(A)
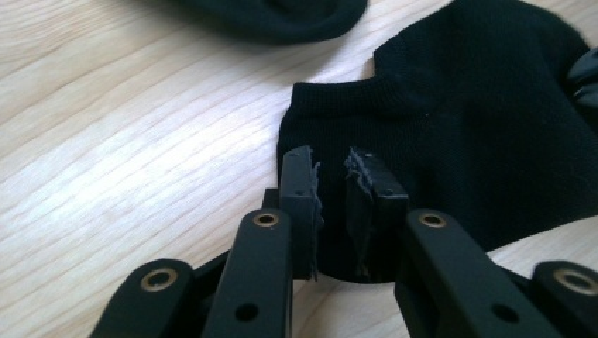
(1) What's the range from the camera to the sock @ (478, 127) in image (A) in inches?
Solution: That's 4.1 in.
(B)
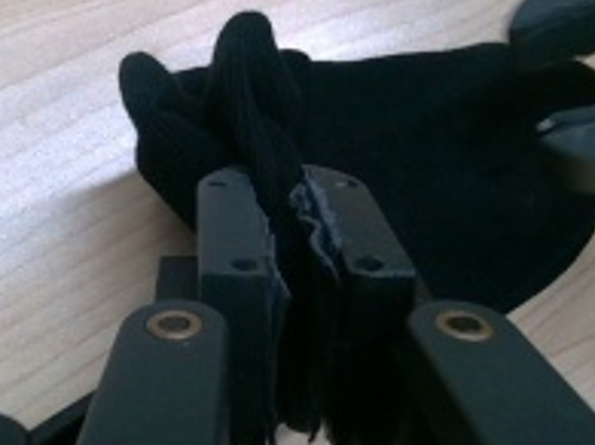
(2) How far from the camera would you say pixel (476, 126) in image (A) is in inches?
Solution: Roughly 4.1 in from the viewpoint.
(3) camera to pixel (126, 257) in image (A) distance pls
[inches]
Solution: Pixel (126, 257) in image (A) sits about 3.9 in away.
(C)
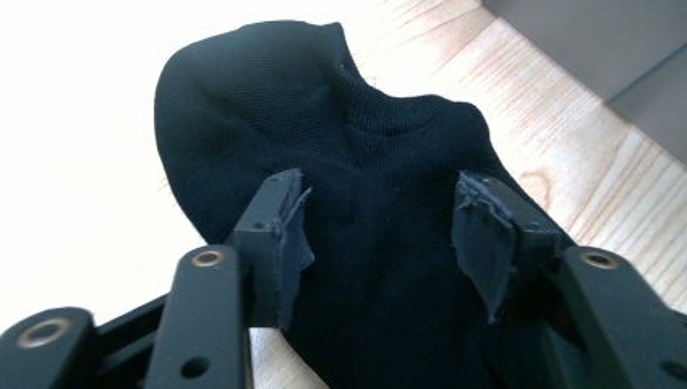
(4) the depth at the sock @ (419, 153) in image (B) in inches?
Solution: Depth: 7.4 in.
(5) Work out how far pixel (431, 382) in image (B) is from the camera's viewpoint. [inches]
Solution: Looks like 2.7 in.
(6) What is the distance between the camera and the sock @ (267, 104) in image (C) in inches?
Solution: It's 4.6 in away.
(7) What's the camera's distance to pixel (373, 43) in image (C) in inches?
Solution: 5.2 in from the camera.
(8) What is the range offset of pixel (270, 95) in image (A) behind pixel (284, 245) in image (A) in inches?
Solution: About 2.2 in further away.
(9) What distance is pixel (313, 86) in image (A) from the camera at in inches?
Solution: It's about 3.9 in away.
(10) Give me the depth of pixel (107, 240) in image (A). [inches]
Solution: Approximately 3.9 in.
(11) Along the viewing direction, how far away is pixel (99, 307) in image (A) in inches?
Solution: I'd estimate 3.7 in.
